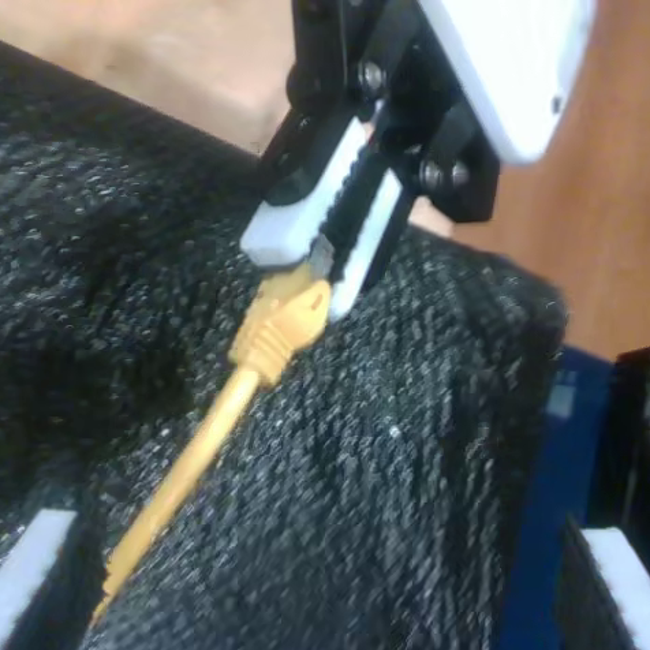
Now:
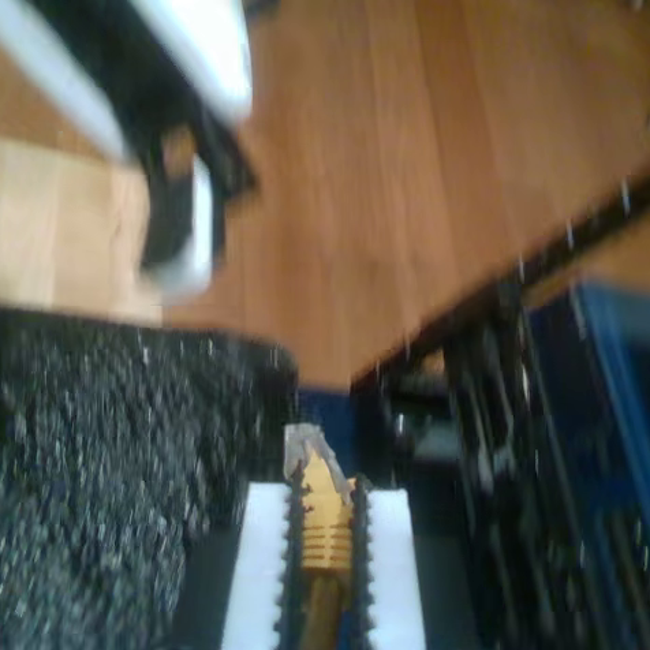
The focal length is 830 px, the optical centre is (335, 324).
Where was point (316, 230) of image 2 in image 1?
[606, 163]
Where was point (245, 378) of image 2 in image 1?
[514, 319]
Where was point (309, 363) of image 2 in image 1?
hidden
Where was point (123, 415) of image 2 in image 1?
[392, 324]
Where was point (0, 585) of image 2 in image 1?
[246, 445]
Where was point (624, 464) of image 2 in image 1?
out of view
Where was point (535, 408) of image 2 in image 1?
out of view
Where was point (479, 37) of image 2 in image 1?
out of view
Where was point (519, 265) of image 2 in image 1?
out of view
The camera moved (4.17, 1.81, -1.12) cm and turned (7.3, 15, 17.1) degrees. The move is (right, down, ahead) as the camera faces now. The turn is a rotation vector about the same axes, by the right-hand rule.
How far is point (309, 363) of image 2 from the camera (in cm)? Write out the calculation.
In image 1: hidden, so can't triangulate
Estimated depth ~ 140.4 cm
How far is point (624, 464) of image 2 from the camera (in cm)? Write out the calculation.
In image 1: out of view, so can't triangulate
Estimated depth ~ 43.3 cm
